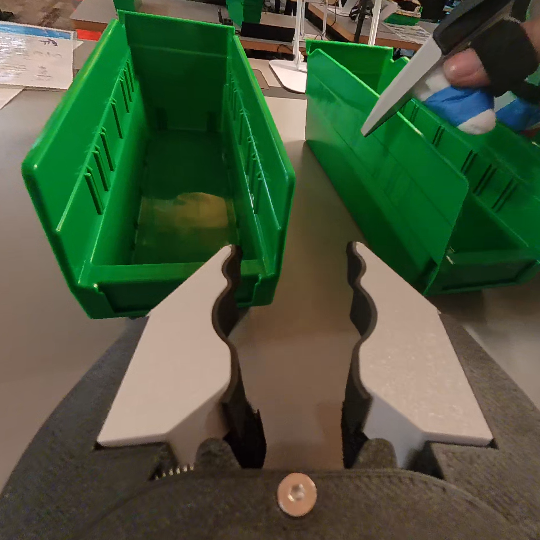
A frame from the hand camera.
Checking: how far is the spot at (34, 289) from my camera right now? Answer in mm.
Answer:
216
Taking depth into account, what's the distance between the spot at (59, 426) and the spot at (204, 28)? Answer in mm.
Answer:
374
Determine whether the spot at (204, 28) is positioned farther from the camera than the spot at (180, 12). Reply YES or NO.
Answer:
NO.
Which sits in front relative to the camera, the spot at (215, 516) or the spot at (127, 51)?
Answer:
spot at (215, 516)
Camera distance of the spot at (59, 426)? Answer in mm.
Answer:
67
What depth would a depth sensor at the camera report for the spot at (295, 322)? Answer in mm.
Answer:
215
